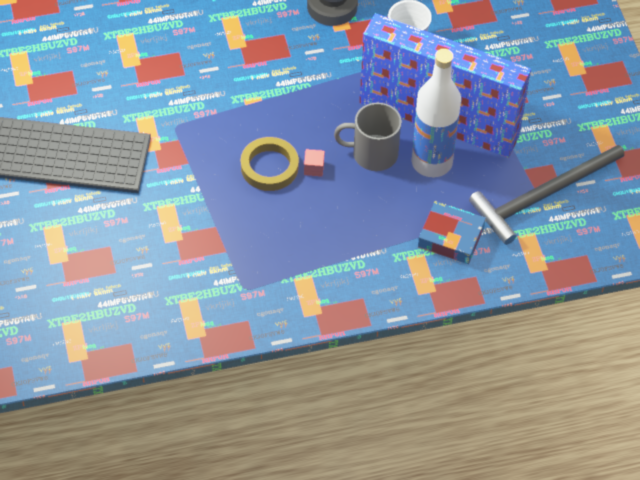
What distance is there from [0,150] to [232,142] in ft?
1.39

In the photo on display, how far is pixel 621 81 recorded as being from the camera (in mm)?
3617

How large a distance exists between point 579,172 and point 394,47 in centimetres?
41.0

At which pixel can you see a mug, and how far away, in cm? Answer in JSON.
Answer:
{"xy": [374, 136], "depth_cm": 352.6}

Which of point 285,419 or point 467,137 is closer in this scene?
point 467,137

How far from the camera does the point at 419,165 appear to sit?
346.8 cm

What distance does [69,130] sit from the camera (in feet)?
11.49

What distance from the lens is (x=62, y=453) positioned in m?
3.84

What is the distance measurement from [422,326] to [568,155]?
0.46 metres

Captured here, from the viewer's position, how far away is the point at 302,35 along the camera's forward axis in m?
3.67

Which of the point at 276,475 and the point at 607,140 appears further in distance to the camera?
the point at 276,475

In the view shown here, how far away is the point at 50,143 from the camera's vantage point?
3.49m

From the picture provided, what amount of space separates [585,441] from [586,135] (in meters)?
0.69

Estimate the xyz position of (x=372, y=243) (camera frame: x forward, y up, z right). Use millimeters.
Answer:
(3396, -6, 94)

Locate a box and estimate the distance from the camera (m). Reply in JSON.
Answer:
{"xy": [451, 232], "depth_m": 3.373}

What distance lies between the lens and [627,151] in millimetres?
3524

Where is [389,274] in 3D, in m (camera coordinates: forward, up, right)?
(3.360, -0.061, 0.123)

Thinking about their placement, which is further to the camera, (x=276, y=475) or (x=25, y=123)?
(x=276, y=475)

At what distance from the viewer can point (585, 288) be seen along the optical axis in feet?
11.00
